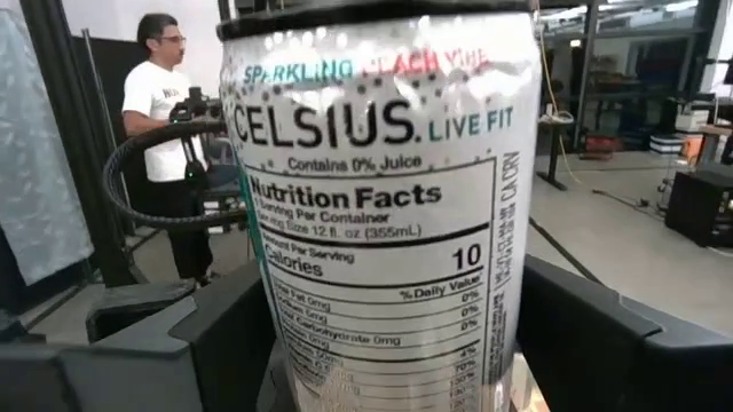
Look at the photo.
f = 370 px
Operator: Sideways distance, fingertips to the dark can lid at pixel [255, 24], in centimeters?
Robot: Relative to the jaws, the side-to-side position of the dark can lid at pixel [255, 24] is 2.6 centimeters to the left.
